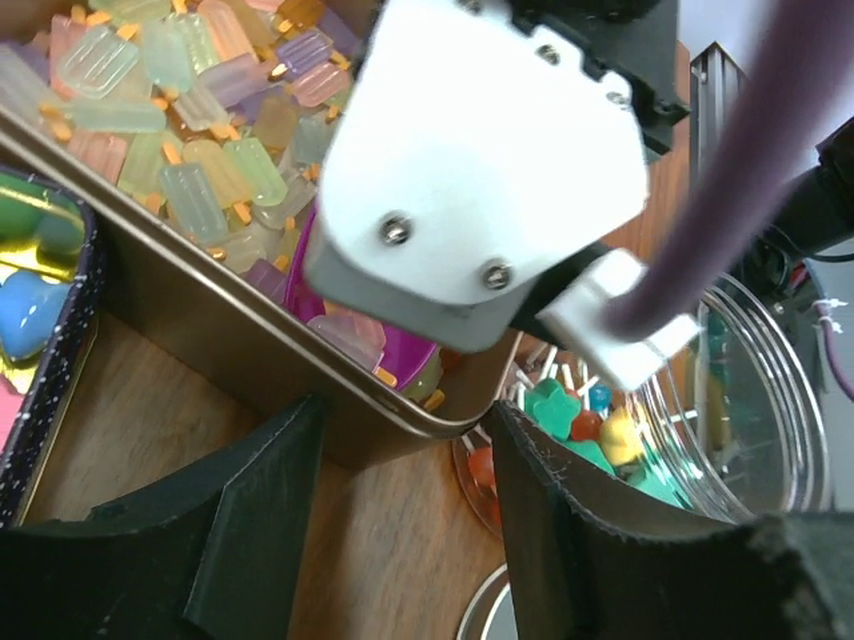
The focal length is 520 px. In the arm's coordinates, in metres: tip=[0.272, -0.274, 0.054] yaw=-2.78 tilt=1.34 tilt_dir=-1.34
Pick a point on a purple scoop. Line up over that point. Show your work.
Purple scoop: pixel (407, 352)
Going straight down, the gripper lands at: (406, 410)
Gap right in the picture ≈ 0.007 m
Gap up in the picture ≈ 0.024 m
Picture right, in the arm's axes = (cos(yaw), sin(yaw)) = (cos(-2.78), sin(-2.78)) = (-0.935, -0.354)
Picture up, in the arm's axes = (-sin(yaw), cos(yaw)) = (0.354, -0.935)
Move = gap right · picture right + gap up · picture up = 0.007 · (-0.935, -0.354) + 0.024 · (0.354, -0.935) = (0.002, -0.025) m
New position = tip + move = (0.272, -0.274) + (0.002, -0.025) = (0.274, -0.299) m
Length of the move = √(0.002² + (-0.025)²) = 0.025 m
Lined up before moving (within 0.02 m)? 0.025 ≥ 0.02, so no
